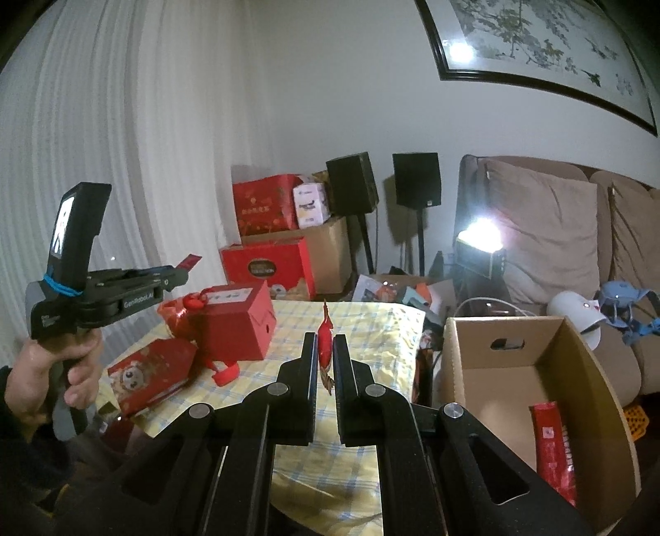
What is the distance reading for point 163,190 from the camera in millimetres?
594

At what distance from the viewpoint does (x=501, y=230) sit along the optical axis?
714 mm

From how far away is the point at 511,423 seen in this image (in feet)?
0.816

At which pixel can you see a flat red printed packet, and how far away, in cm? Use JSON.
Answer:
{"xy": [151, 375], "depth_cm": 33.0}

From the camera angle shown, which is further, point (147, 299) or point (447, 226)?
point (447, 226)

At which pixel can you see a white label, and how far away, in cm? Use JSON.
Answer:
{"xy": [229, 295], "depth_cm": 41.8}

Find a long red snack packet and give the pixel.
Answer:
(553,445)

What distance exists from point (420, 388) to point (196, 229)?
0.762 m

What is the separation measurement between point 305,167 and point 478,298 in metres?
1.046

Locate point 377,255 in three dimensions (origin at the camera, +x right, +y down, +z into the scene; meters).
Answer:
(0.277, -0.092, 1.281)

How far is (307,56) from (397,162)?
2.504 ft

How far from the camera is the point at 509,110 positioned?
0.735 metres

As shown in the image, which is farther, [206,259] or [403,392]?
[206,259]

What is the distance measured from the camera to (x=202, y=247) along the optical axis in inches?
30.06

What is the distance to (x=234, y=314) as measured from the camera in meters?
0.362

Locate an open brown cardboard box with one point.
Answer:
(578, 359)

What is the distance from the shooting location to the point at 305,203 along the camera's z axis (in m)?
0.914

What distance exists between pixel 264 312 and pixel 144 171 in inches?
20.77

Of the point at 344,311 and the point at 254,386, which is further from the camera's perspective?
the point at 344,311

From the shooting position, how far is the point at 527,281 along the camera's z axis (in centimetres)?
64.0

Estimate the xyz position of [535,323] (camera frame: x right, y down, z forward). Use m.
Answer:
(0.356, 0.083, 0.309)
